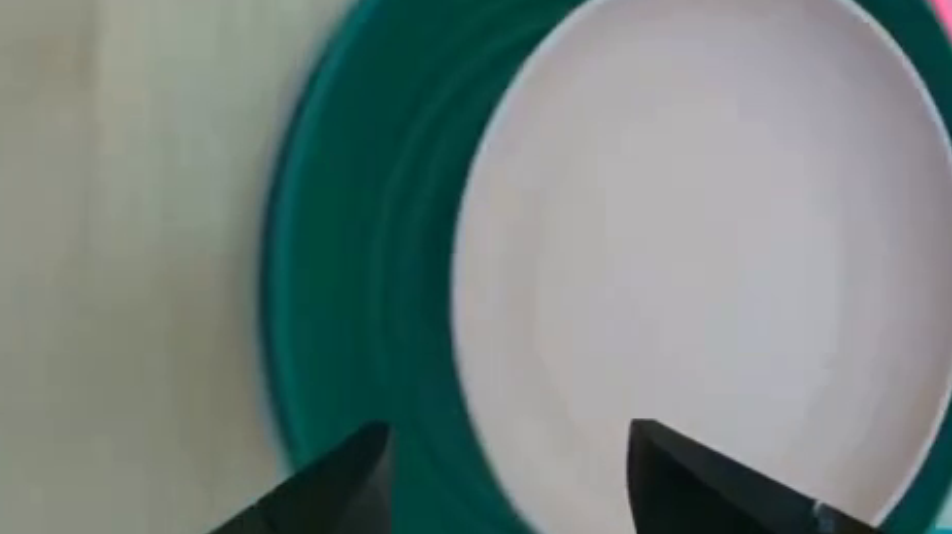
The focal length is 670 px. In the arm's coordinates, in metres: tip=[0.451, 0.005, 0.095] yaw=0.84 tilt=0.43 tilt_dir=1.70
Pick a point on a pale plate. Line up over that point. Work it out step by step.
Pale plate: pixel (714, 238)
Spot straight below the gripper: (399, 389)
Gap right in the image ~ 0.107 m
Gap up in the image ~ 0.047 m
Image right, in the arm's axes = (cos(yaw), sin(yaw)) = (cos(0.84), sin(0.84)) = (0.667, 0.745)
Image up, in the arm's axes = (-sin(yaw), cos(yaw)) = (-0.745, 0.667)
Move = gap right * image right + gap up * image up = 0.107 * (0.667, 0.745) + 0.047 * (-0.745, 0.667) = (0.036, 0.111) m
Target = tip + move = (0.451, 0.005) + (0.036, 0.111) = (0.487, 0.116) m
Distance to move = sqrt(0.036**2 + 0.111**2) = 0.117 m
Lined up before moving (within 0.02 m)? 0.117 >= 0.02, so no
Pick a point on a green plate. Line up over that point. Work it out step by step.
Green plate: pixel (452, 17)
Spot straight below the gripper: (399, 389)
Gap right in the image ~ 0.013 m
Gap up in the image ~ 0.102 m
Image right, in the arm's axes = (cos(yaw), sin(yaw)) = (cos(0.84), sin(0.84)) = (0.667, 0.745)
Image up, in the arm's axes = (-sin(yaw), cos(yaw)) = (-0.745, 0.667)
Move = gap right * image right + gap up * image up = 0.013 * (0.667, 0.745) + 0.102 * (-0.745, 0.667) = (-0.067, 0.078) m
Target = tip + move = (0.451, 0.005) + (-0.067, 0.078) = (0.384, 0.083) m
Distance to move = sqrt((-0.067)**2 + 0.078**2) = 0.103 m
Lined up before moving (within 0.02 m)? 0.103 >= 0.02, so no
